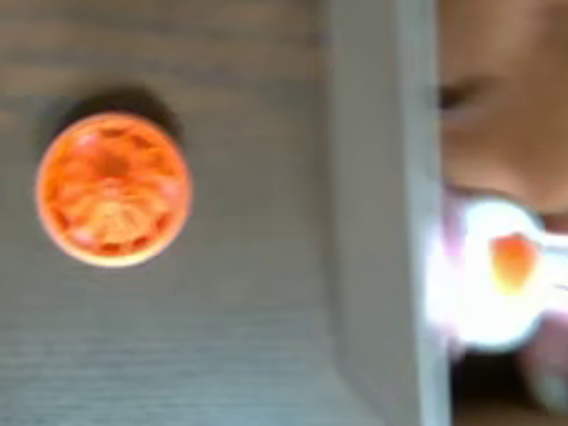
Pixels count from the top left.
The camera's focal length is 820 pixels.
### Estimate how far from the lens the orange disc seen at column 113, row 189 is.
27cm

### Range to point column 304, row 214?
31cm

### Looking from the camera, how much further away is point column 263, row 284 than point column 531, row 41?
7cm

